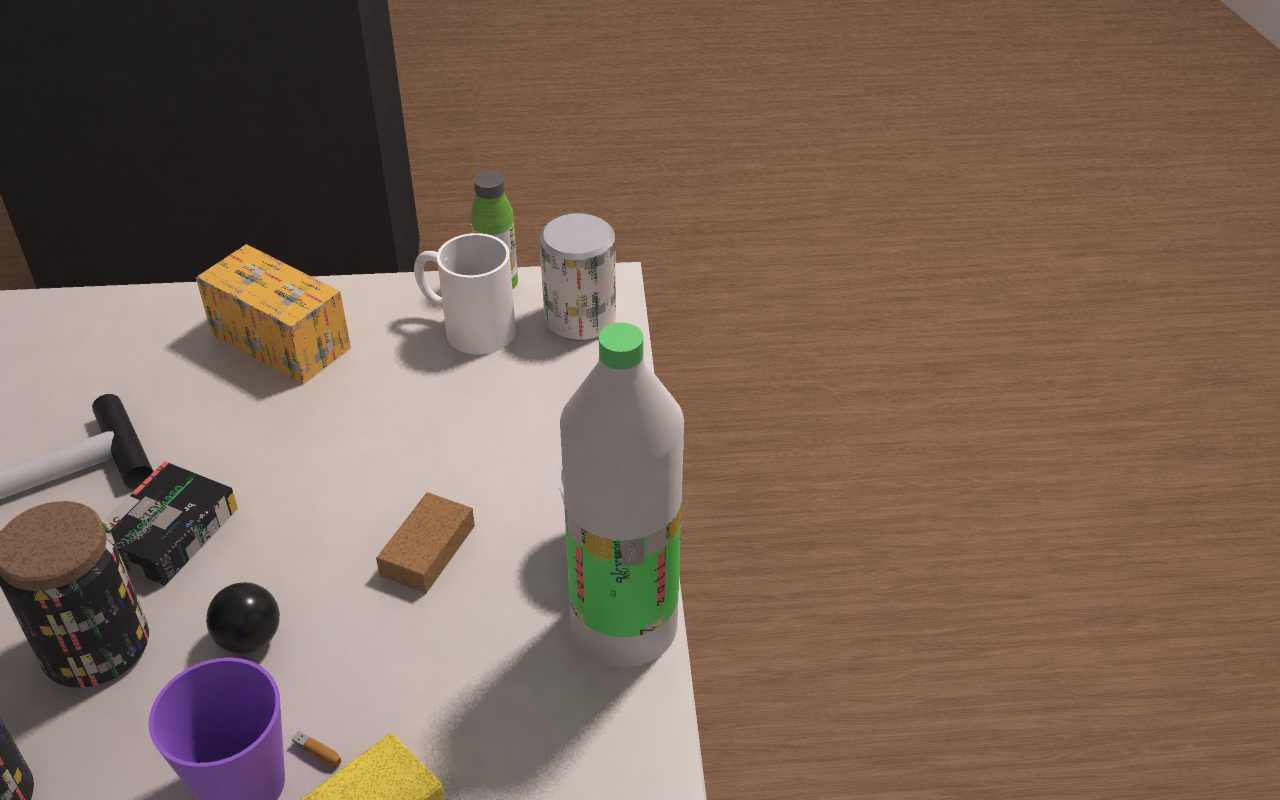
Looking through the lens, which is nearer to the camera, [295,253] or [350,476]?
[350,476]

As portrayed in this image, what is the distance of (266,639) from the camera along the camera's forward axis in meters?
1.082

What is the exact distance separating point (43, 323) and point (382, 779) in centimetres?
69.4

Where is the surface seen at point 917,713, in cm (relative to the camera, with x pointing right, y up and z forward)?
(43.6, -49.3, 214.4)

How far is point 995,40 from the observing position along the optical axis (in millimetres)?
3705

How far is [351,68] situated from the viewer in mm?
2311

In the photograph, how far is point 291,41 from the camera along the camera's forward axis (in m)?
2.269

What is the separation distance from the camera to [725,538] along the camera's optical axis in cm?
240.7

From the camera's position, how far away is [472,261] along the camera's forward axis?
1371 mm

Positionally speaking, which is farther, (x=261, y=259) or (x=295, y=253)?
(x=295, y=253)

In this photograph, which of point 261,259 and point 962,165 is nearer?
point 261,259

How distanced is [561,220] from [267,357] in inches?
12.62

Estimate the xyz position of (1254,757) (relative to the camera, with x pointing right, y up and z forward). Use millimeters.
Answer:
(941, -547, 2087)

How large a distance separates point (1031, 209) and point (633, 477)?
2.420 meters

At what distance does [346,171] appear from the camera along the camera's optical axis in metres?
2.450

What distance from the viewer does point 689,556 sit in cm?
237.6

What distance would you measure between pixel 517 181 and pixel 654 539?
91.34 inches
